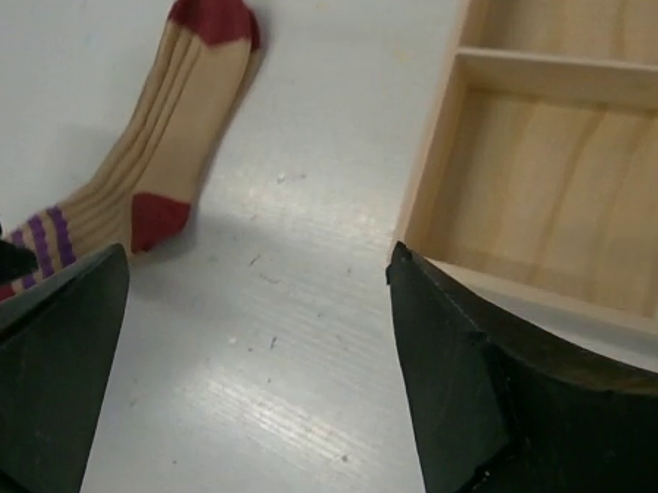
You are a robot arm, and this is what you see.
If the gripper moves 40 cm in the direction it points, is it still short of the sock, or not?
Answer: no
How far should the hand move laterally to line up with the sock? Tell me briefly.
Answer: Best guess: 9.4 cm left.
